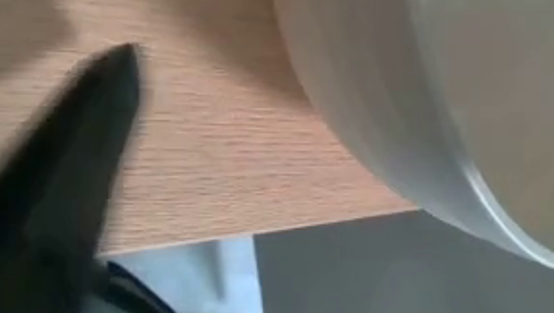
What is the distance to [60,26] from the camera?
4.68 inches

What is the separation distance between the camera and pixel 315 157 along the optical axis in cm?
16.6

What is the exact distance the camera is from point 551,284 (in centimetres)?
62.2

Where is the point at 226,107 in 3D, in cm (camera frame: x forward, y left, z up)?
(14.5, 1.1, 1.2)

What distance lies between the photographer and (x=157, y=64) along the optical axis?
0.13 meters

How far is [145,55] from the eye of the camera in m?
0.13

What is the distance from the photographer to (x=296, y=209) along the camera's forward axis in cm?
16.3

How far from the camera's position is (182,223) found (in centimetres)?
14.0

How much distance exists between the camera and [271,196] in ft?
0.51

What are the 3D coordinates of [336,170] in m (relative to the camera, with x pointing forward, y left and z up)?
(0.172, -0.017, -0.004)

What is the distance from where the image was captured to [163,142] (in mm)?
135

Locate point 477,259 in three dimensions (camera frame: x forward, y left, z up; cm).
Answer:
(67.9, -21.8, -11.1)
